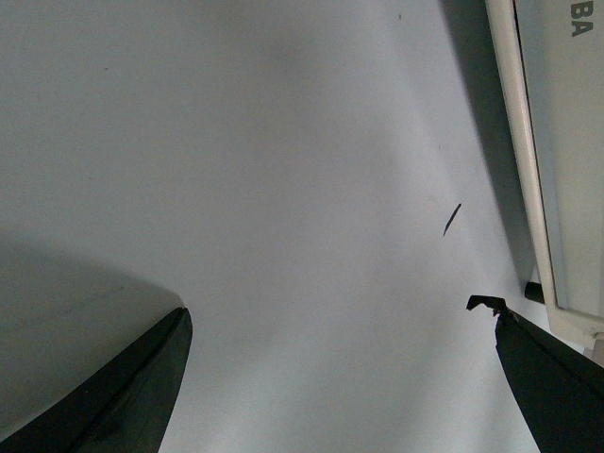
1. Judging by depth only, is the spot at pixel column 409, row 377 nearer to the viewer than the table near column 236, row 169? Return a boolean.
false
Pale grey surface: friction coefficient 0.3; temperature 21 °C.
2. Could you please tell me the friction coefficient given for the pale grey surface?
It is 0.3.
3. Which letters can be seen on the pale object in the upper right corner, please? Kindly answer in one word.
BA
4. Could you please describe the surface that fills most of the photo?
It is a plain, smooth, pale grey surface with a few small dark marks.
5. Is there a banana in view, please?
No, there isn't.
